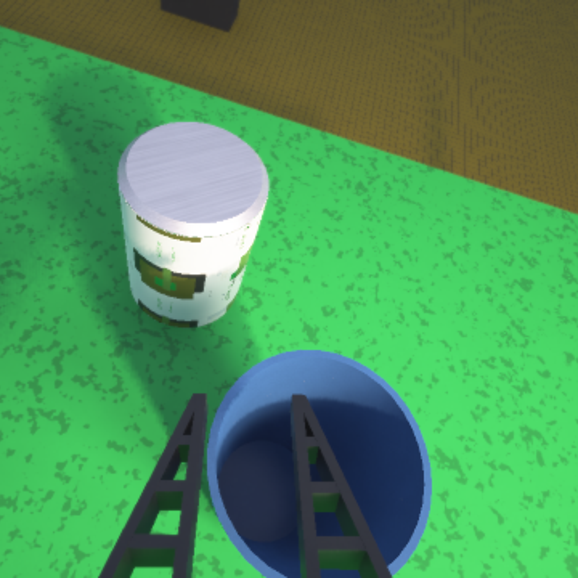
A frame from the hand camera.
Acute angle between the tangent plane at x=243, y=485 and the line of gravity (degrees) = 90
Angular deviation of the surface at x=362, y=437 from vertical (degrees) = 7
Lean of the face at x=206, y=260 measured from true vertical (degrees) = 0
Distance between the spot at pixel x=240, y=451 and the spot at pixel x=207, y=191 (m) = 0.149
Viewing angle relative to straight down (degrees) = 33
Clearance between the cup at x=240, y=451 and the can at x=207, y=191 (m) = 0.064
